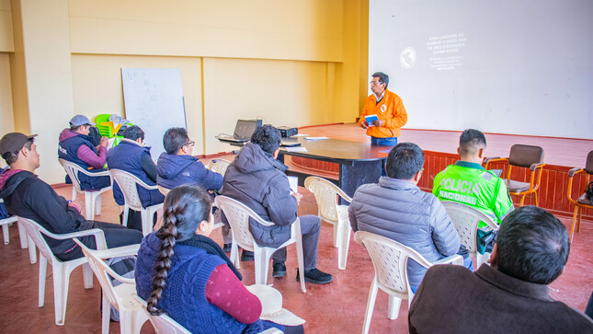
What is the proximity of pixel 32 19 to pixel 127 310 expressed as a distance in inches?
218

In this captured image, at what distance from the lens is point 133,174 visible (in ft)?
13.5

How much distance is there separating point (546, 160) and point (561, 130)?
2634 millimetres

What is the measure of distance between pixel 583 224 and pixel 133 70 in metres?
6.83

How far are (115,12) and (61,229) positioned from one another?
213 inches

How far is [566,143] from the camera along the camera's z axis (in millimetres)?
7457

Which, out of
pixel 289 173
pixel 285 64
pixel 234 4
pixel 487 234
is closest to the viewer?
pixel 487 234

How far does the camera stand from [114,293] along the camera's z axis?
7.29 feet

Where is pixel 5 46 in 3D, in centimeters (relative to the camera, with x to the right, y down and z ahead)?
(-402, -166, 641)

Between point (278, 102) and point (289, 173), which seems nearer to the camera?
point (289, 173)

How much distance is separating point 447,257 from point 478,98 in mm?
7080

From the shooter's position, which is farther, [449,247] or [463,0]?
[463,0]

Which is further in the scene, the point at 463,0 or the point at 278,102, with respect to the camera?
the point at 278,102

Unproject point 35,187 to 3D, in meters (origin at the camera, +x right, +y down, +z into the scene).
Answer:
(-1.57, 0.12, 2.80)

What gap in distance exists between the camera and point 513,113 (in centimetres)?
855

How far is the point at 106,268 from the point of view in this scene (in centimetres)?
218

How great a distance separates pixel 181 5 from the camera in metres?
8.09

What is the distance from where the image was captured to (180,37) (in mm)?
8164

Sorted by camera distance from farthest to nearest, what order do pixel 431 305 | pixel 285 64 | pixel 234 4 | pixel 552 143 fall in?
1. pixel 285 64
2. pixel 234 4
3. pixel 552 143
4. pixel 431 305

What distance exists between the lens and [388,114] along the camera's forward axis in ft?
18.6

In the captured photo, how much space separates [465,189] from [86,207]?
3.84 metres

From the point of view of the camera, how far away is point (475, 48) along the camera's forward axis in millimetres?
8625

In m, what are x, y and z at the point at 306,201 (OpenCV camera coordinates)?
(0.13, 0.44, 6.00)
